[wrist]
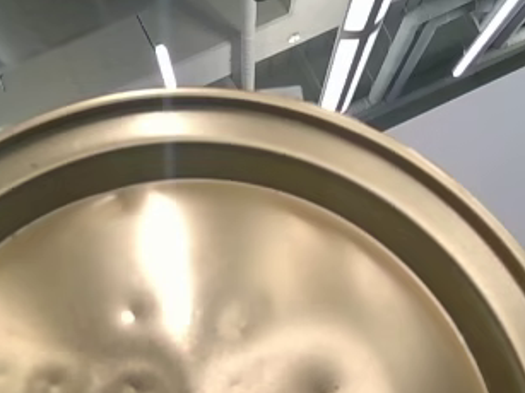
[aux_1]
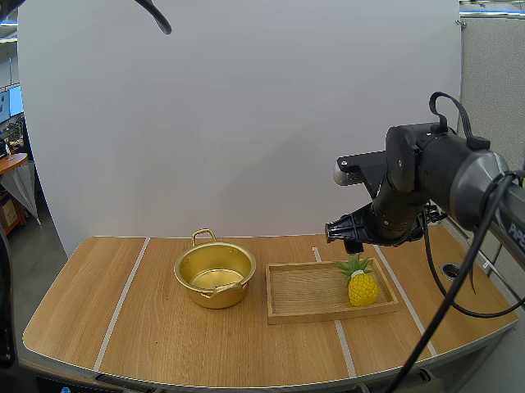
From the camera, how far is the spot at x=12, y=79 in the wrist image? 2.83 m
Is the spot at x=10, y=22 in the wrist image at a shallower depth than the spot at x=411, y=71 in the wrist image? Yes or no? yes
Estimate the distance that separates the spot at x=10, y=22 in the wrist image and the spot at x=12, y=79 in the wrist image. 0.47 m
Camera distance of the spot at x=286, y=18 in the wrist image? 3.38 m
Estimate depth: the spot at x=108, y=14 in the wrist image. 2.56 m
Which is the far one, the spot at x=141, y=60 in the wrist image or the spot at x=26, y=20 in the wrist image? the spot at x=141, y=60 in the wrist image
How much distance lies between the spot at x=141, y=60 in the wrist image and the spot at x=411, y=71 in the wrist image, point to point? 2.17 m
